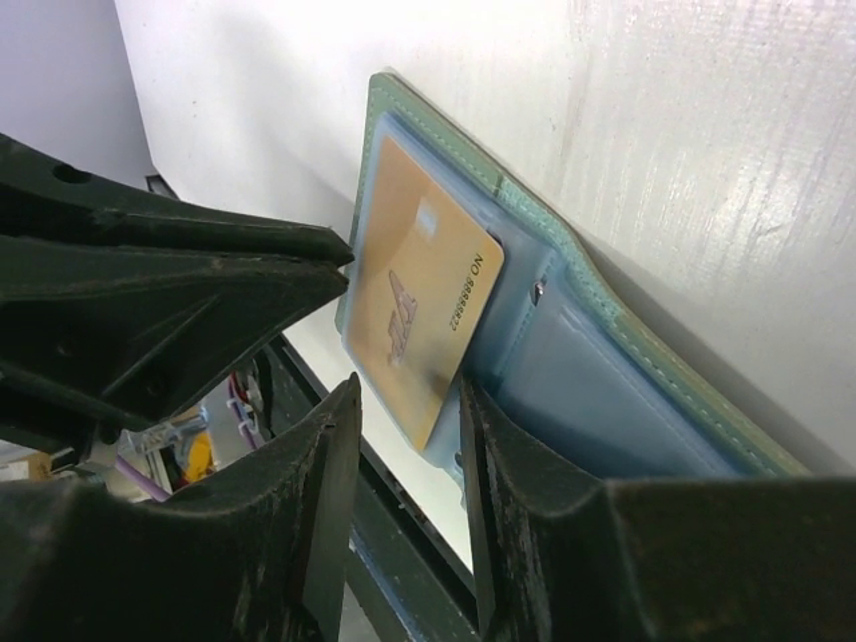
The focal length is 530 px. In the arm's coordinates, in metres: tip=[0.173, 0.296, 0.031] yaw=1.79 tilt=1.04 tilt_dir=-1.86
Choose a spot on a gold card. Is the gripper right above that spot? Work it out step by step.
Gold card: at (425, 273)
Spot straight below the gripper: (437, 383)
Error right in the image: about -0.005 m
Error up in the image: about 0.033 m
Image right, in the arm's axes = (cos(yaw), sin(yaw)) = (cos(1.79), sin(1.79)) = (-0.217, 0.976)
Image up, in the arm's axes = (-sin(yaw), cos(yaw)) = (-0.976, -0.217)
Move = error right * image right + error up * image up = -0.005 * (-0.217, 0.976) + 0.033 * (-0.976, -0.217) = (-0.031, -0.012) m
New position = tip + move = (0.173, 0.296) + (-0.031, -0.012) = (0.142, 0.284) m
Distance to move = sqrt((-0.031)^2 + (-0.012)^2) = 0.033 m
Lined up (within 0.02 m)? 0.033 >= 0.02, so no
